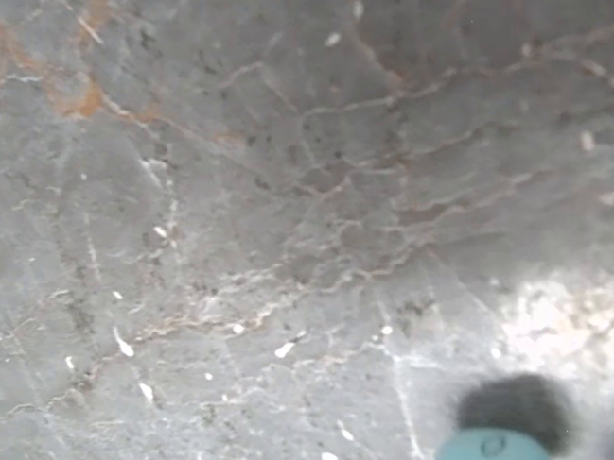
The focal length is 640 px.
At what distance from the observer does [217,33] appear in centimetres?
11.1

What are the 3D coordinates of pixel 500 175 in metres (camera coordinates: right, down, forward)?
(0.029, -0.007, 0.092)

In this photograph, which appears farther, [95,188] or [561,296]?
[95,188]

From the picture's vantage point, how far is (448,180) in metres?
0.097

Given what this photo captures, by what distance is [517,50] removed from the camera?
0.084 m

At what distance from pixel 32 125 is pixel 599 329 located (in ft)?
0.411

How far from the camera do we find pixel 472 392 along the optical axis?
0.359 ft

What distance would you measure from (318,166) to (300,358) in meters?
0.041

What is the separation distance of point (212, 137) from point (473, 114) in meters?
0.051

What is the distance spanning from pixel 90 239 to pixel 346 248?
0.071 meters

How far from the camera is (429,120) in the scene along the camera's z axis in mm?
95

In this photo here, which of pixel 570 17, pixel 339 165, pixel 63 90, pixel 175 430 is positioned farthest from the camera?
pixel 175 430

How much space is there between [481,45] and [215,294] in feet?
0.249

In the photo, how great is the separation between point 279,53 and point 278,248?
0.035 m

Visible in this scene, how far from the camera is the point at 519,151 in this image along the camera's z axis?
3.51 inches

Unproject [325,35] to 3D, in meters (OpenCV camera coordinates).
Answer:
(0.003, -0.028, 0.100)

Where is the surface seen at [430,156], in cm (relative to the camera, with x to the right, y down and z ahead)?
(1.9, -1.0, 9.7)

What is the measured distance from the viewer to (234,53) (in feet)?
0.363

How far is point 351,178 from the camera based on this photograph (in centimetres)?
10.7

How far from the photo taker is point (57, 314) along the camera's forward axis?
17.6cm

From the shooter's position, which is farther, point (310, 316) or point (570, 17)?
point (310, 316)

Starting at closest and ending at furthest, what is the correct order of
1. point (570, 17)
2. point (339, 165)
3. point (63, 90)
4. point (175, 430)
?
point (570, 17) → point (339, 165) → point (63, 90) → point (175, 430)
